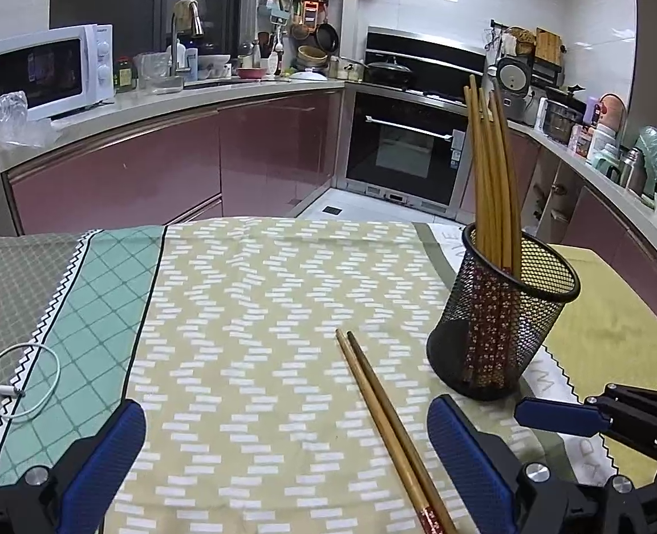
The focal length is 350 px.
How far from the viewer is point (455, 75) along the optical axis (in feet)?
7.10

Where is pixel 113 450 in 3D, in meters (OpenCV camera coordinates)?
(-0.059, 0.050, 0.074)

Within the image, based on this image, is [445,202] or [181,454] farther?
[445,202]

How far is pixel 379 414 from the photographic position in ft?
0.67

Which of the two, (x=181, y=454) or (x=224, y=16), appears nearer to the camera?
(x=181, y=454)

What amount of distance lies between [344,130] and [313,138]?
44.3 centimetres

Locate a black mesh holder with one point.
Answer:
[505,321]

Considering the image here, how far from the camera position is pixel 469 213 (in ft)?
7.44

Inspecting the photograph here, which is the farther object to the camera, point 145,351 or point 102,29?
point 102,29

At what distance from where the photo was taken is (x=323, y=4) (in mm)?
2202

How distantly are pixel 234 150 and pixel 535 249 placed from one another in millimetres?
1151

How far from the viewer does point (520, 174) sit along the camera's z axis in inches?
76.76

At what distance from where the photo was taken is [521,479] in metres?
0.06

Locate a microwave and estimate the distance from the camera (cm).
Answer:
[55,70], 57.8 cm

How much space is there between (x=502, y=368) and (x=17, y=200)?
2.527 feet

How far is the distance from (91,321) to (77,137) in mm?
566

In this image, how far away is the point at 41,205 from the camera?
0.52 metres

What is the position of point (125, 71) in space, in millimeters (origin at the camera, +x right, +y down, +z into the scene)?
(-818, -866, 1140)

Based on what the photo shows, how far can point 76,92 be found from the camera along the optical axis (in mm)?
669
